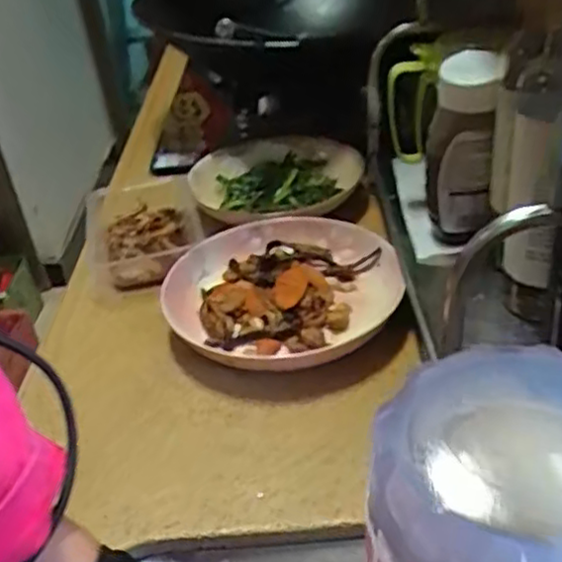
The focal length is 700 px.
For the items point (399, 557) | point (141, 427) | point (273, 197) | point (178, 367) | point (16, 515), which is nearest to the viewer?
point (399, 557)

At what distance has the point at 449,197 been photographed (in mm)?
617

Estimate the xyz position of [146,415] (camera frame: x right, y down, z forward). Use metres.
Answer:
(-0.104, 0.104, 0.544)

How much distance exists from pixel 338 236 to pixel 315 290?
72 mm

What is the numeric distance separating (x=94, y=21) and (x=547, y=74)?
85.04 inches

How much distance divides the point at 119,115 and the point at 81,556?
2.264 meters

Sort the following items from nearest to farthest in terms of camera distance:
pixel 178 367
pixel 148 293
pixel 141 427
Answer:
pixel 141 427
pixel 178 367
pixel 148 293

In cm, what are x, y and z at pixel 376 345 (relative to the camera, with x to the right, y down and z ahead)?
(7.5, 5.1, 54.8)

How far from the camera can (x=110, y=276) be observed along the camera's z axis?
0.681 m

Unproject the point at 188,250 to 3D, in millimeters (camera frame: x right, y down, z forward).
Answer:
(-88, -29, 663)

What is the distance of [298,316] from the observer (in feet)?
1.925

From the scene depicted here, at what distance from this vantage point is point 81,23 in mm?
2305

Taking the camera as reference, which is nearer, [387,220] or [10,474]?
[10,474]

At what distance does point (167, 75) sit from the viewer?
3.680 feet

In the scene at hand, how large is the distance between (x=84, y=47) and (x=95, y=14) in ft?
0.414

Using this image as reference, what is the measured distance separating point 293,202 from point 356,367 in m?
0.256

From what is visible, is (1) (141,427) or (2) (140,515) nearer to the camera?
(2) (140,515)

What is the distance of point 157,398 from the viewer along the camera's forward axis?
0.556 m

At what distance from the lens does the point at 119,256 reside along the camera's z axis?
71.3 centimetres

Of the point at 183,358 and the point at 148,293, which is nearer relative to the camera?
the point at 183,358

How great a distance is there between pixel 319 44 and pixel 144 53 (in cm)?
219.8

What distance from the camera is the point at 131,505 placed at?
0.468 meters

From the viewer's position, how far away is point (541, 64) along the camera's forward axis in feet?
1.578
